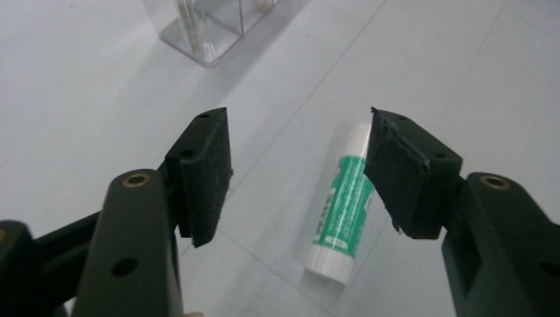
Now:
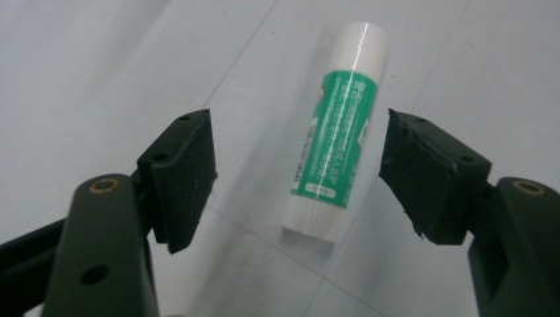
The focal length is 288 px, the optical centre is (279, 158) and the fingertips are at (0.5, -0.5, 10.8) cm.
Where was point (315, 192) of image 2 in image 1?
[332, 243]
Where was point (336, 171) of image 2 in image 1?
[348, 228]
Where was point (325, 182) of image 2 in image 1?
[340, 236]
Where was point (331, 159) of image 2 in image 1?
[344, 219]
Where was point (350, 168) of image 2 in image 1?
[358, 227]
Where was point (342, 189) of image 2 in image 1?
[352, 243]
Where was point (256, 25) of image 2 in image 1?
[291, 116]
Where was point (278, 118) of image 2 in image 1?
[303, 186]
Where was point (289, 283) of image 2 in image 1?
out of view
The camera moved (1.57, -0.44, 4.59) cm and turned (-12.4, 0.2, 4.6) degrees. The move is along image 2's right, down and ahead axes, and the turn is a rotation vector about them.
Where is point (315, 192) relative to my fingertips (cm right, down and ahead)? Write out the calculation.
Same point in image 1: (332, 243)
Lens distortion: small
With the camera's turn undone = (332, 243) rotated by (12.4, -0.2, -4.6) degrees = (333, 174)
Disparity in x = 333 − 315 = 18 px
Pixels from centre = 333 − 279 = 54 px
Depth = (focal length × move right − pixels from centre × move ahead) ÷ disparity = (288 × 1.57 − 54 × 4.59) ÷ 18 = (452.16 − 247.86) ÷ 18 = 204.3 ÷ 18 = 11.4 cm
Right of the camera = (x − centre x) × depth ÷ focal length = (315 − 279) × 11.4 ÷ 288 = 1.4 cm
Down from the camera = (y − centre y) × depth ÷ focal length = (192 − 158) × 11.4 ÷ 288 = 1.3 cm
Offset = (right, down, depth) − fingertips = (1.4, 1.3, 11.4) − (0.5, -0.5, 10.8) = (0.9, 1.8, 0.6) cm
Between the fingers? no
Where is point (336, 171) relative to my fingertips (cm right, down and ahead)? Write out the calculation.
Same point in image 1: (348, 228)
Lens distortion: small
With the camera's turn undone = (348, 228) rotated by (12.4, -0.2, -4.6) degrees = (348, 159)
Disparity in x = 348 − 336 = 12 px
Pixels from centre = 348 − 279 = 69 px
Depth = (focal length × move right − pixels from centre × move ahead) ÷ disparity = (288 × 1.57 − 69 × 4.59) ÷ 12 = (452.16 − 316.71) ÷ 12 = 135.45 ÷ 12 = 11.3 cm
Right of the camera = (x − centre x) × depth ÷ focal length = (336 − 279) × 11.3 ÷ 288 = 2.2 cm
Down from the camera = (y − centre y) × depth ÷ focal length = (171 − 158) × 11.3 ÷ 288 = 0.5 cm
Offset = (right, down, depth) − fingertips = (2.2, 0.5, 11.3) − (0.5, -0.5, 10.8) = (1.7, 1.0, 0.5) cm
Between the fingers? maybe
